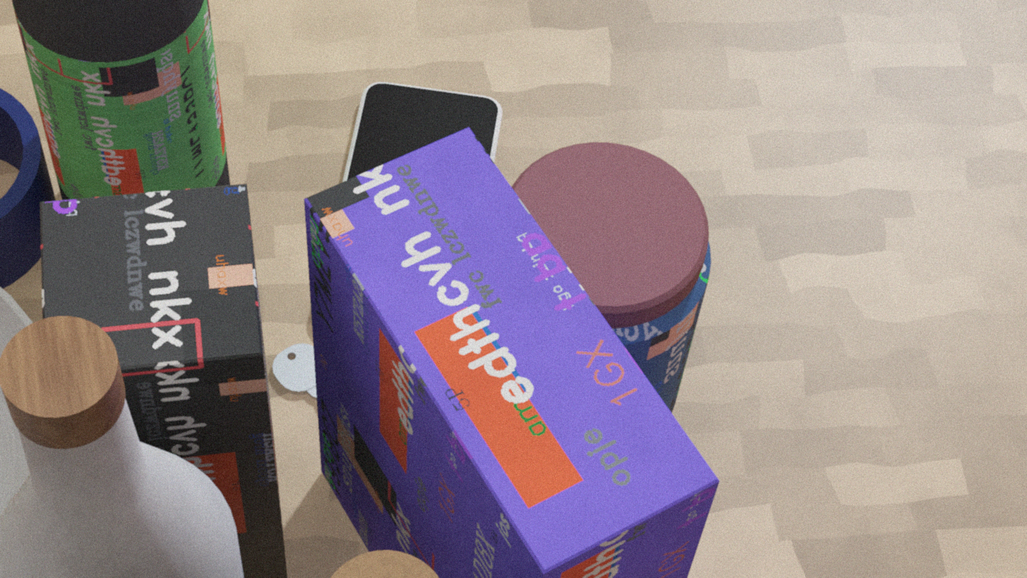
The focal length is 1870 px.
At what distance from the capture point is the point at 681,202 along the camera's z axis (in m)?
0.731

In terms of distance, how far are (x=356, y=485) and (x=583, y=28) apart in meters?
0.303

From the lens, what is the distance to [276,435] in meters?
0.808

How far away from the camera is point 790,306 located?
0.859m

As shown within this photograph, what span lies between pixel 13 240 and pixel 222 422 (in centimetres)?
22.4

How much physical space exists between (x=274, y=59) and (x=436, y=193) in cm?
31.1

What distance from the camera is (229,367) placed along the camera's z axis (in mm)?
613

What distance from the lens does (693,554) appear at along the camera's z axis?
24.67 inches

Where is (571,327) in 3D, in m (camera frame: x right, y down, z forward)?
(0.019, 0.013, 0.607)

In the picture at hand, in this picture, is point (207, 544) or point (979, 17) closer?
point (207, 544)

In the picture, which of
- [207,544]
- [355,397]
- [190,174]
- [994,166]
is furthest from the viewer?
[994,166]

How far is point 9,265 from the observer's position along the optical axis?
0.830 meters

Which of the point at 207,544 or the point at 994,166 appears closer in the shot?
the point at 207,544

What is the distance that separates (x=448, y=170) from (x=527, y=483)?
121 mm

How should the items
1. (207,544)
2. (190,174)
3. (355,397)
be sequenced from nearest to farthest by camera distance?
(207,544), (355,397), (190,174)

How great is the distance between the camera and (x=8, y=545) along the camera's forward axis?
54.9cm

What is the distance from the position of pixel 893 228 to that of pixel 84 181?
0.374 m

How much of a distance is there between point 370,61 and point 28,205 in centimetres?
19.2

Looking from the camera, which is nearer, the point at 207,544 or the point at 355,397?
the point at 207,544

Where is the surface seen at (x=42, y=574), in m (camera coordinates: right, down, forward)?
(-0.135, 0.082, 0.537)

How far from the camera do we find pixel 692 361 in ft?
2.757

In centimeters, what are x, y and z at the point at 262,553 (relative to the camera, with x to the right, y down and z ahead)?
(-9.9, 10.4, 73.7)

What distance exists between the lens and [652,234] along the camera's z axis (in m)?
0.721
